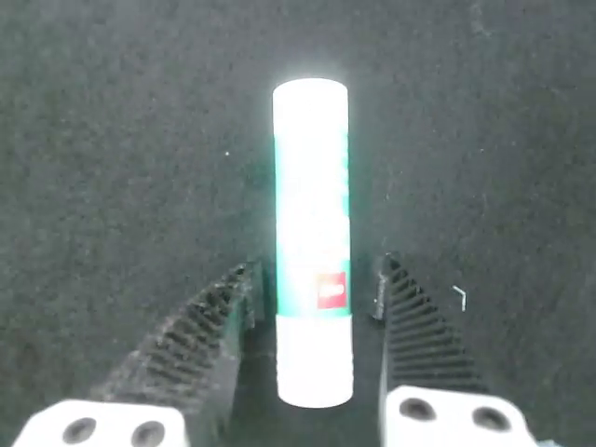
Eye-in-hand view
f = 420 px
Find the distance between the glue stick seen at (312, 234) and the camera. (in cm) Approximately 11.3 centimeters
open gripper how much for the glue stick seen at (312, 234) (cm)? Approximately 2.1 centimeters
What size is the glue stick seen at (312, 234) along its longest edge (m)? Approximately 0.087 meters
